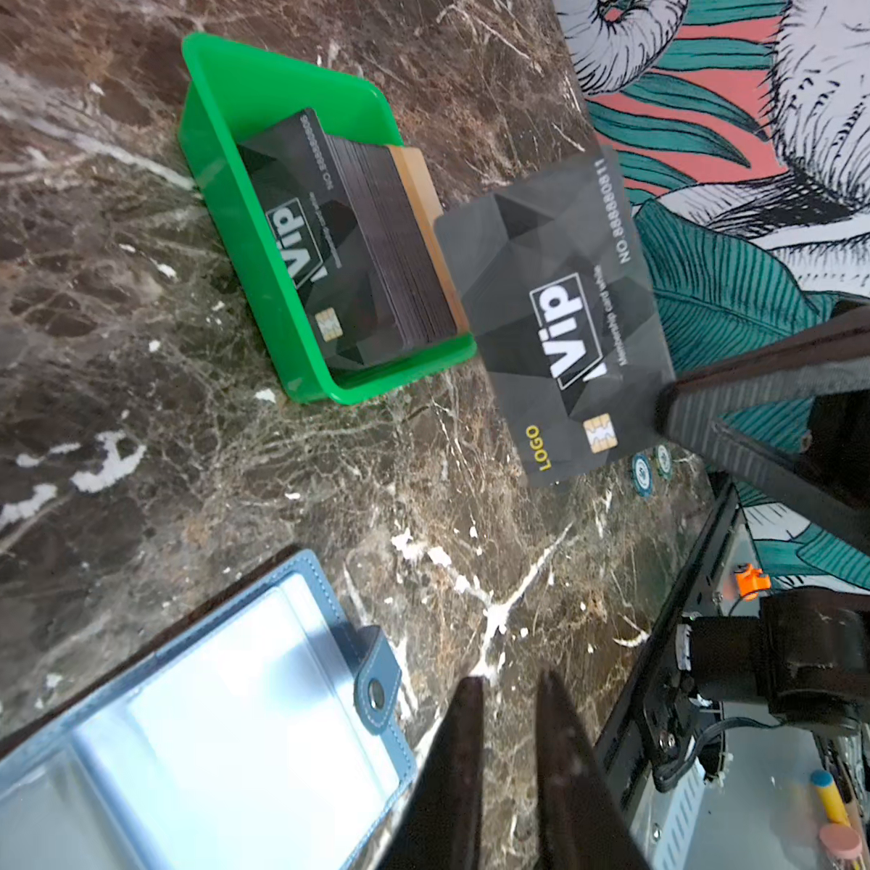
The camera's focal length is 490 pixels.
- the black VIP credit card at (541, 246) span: 8.4 cm.
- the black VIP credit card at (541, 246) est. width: 5.4 cm.
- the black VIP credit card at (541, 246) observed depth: 14.1 cm.
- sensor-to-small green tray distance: 19.3 cm.
